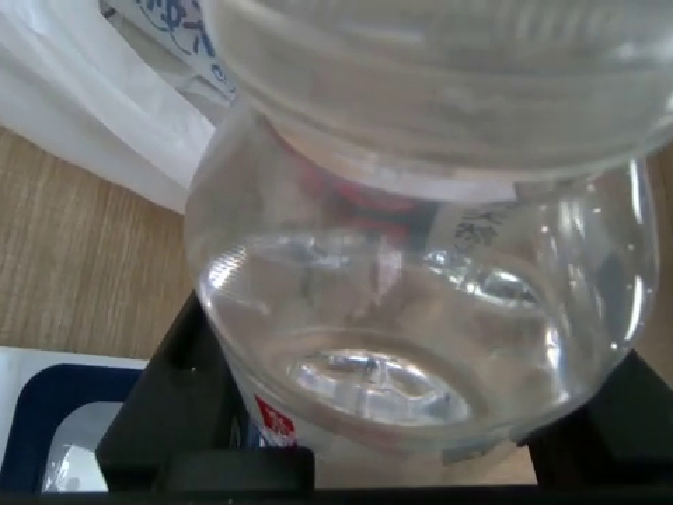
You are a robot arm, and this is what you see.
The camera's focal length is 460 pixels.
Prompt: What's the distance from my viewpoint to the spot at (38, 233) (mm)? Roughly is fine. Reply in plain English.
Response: 193 mm from the camera.

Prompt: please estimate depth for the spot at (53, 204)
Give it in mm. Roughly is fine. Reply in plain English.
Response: Approximately 201 mm.

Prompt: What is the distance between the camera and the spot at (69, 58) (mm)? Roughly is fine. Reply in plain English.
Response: It's about 148 mm away.

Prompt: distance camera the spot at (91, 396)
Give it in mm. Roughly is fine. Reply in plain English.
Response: Its depth is about 151 mm.

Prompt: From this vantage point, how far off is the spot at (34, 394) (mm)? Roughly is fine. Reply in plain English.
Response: About 136 mm.

